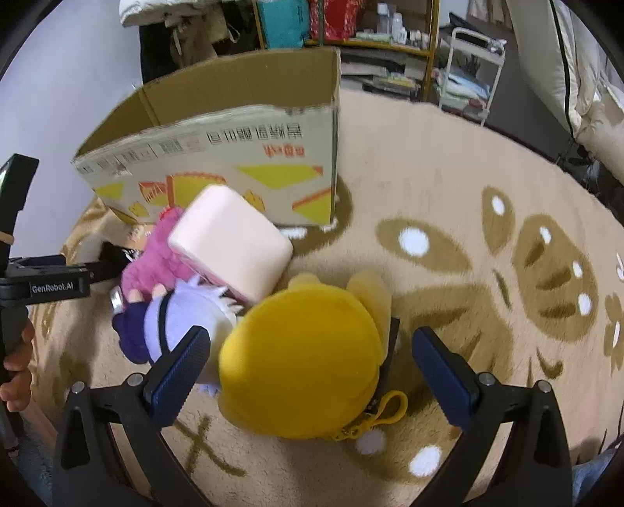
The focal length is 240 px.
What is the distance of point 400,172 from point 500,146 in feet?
0.760

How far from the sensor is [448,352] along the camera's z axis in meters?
0.077

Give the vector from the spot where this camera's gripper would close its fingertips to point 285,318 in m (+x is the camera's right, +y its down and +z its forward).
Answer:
(-0.013, -0.009, -0.018)

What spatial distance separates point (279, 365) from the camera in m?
0.104

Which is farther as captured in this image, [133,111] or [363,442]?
[133,111]

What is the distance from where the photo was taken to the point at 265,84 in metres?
0.205

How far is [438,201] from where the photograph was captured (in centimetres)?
20.9

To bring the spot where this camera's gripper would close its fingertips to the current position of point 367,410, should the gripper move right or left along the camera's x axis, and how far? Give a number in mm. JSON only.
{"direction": "right", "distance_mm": 32}

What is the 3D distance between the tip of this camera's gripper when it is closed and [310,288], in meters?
0.025

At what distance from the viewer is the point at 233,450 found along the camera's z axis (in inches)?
4.91

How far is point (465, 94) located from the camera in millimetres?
549

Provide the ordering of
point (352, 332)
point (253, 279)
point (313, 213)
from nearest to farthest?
point (352, 332)
point (253, 279)
point (313, 213)

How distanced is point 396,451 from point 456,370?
109mm

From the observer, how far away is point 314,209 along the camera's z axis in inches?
7.18

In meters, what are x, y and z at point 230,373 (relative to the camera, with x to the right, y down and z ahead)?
(-0.041, 0.058, 0.108)

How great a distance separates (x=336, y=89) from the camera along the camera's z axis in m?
0.117

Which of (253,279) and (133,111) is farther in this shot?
(133,111)

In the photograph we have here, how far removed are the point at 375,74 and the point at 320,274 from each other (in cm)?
98.1

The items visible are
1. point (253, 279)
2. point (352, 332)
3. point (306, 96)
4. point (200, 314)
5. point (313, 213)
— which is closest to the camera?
point (352, 332)

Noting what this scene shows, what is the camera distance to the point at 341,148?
25.4 centimetres

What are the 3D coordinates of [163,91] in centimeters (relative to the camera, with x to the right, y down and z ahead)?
(-18.1, -20.6, 19.8)

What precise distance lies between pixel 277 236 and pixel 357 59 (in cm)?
100.2

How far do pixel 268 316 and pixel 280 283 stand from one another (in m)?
0.070

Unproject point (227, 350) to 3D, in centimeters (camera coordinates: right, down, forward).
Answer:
(-4.3, 4.7, 11.3)

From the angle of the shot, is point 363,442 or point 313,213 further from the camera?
point 313,213

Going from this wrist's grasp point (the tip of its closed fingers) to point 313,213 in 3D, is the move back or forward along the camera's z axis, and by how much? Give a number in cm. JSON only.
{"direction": "forward", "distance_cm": 5.9}

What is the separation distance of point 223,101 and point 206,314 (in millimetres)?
239
